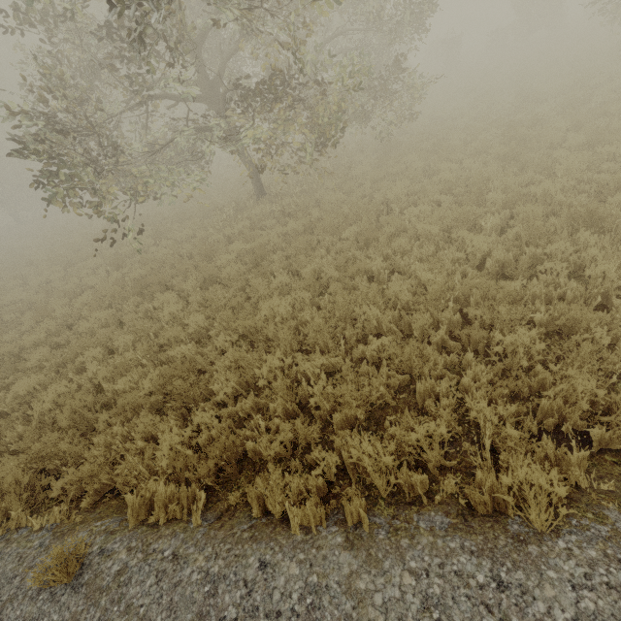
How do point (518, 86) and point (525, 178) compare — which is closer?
point (525, 178)

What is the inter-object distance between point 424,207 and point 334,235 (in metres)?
2.47

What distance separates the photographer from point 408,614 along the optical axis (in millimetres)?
2377

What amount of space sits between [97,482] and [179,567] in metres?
2.31

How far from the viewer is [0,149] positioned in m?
26.6

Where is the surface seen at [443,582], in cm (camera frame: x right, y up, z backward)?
(106, -215, -246)

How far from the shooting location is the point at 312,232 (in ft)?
32.7

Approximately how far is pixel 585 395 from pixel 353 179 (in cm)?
1038

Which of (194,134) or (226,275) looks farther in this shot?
(194,134)

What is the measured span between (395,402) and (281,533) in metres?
2.09

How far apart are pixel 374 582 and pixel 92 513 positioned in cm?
391

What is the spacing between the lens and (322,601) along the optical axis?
2580mm

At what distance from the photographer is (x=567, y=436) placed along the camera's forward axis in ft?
11.4

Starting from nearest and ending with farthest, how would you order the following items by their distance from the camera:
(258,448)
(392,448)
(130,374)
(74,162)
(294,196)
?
(392,448) < (258,448) < (130,374) < (74,162) < (294,196)

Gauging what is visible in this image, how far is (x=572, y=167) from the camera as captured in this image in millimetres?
7219

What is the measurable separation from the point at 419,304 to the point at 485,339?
132 cm

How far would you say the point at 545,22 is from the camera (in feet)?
77.4

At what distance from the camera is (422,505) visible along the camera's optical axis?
3225 millimetres

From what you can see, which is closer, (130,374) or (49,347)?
(130,374)

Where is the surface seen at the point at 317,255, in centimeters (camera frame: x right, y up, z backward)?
(18, 138, -783)

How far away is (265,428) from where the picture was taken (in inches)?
184

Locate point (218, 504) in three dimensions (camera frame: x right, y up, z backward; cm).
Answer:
(-116, -245, -393)

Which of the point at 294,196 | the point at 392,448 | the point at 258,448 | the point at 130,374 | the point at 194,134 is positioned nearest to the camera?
the point at 392,448
